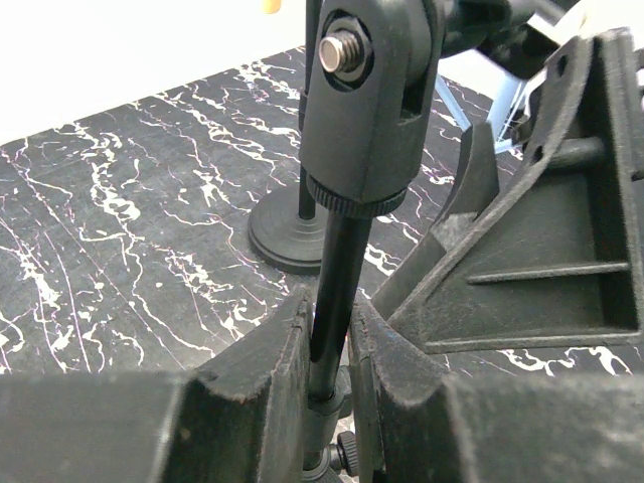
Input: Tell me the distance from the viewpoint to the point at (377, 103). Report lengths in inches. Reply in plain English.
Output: The camera sees the point at (377, 103) at a depth of 2.9 inches.
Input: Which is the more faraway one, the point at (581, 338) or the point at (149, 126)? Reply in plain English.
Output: Out of the point at (581, 338) and the point at (149, 126), the one further from the camera is the point at (149, 126).
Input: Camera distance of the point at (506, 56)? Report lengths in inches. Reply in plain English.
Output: The distance between the lens and the point at (506, 56) is 7.9 inches.
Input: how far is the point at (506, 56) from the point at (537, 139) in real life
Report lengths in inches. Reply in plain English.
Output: Straight-line distance, the point at (537, 139) to the point at (506, 56): 2.9 inches.
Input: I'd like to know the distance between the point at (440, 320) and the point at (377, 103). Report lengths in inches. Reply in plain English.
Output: The distance separating the point at (440, 320) and the point at (377, 103) is roughly 3.6 inches.
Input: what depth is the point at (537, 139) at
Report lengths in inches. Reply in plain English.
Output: The photo places the point at (537, 139) at a depth of 5.8 inches.
